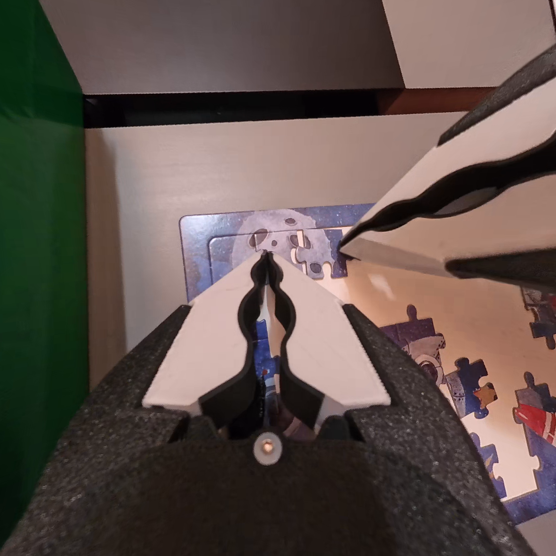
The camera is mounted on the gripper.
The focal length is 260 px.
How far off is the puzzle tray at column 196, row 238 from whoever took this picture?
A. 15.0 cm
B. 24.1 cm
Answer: A
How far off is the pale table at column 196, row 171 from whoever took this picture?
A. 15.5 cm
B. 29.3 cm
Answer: A
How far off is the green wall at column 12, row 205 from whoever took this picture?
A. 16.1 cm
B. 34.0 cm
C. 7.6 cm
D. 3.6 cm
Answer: C
